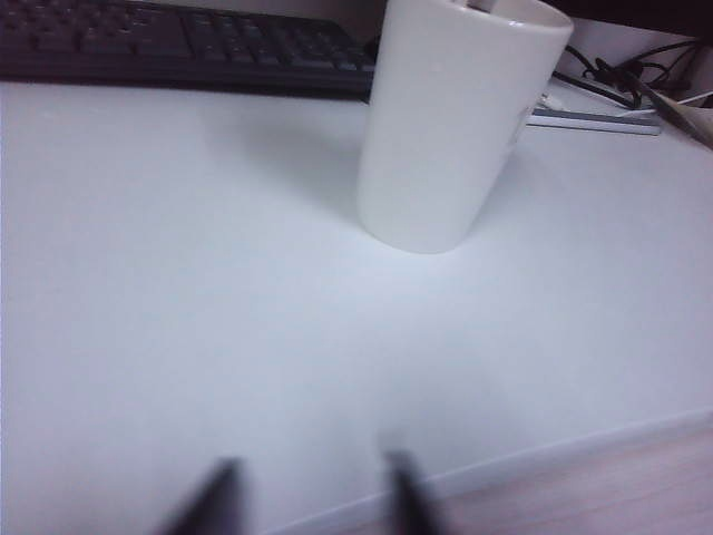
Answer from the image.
Is point column 88, row 419 nearer to the camera than the cup at column 452, row 122, or the other way round? -> Point column 88, row 419
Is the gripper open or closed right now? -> It looks open.
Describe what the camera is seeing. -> The view looks across a white tabletop with a tall white cup standing on it and a dark keyboard along the back. Tangled black cables lie in the far right corner, and two blurry dark gripper tips show at the bottom. A strip of pale, pinkish wood-like surface is visible past the table edge at the lower right.
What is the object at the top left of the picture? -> A dark keyboard.
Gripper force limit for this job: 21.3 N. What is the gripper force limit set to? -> 21.3 N
distance camera the dark keyboard at column 167, row 44 -> Roughly 0.356 meters
Out of point column 400, row 358 and point column 325, row 171, which one is the farther away? -> Point column 325, row 171
What's the camera depth reading for point column 617, row 108? -> Roughly 0.540 meters
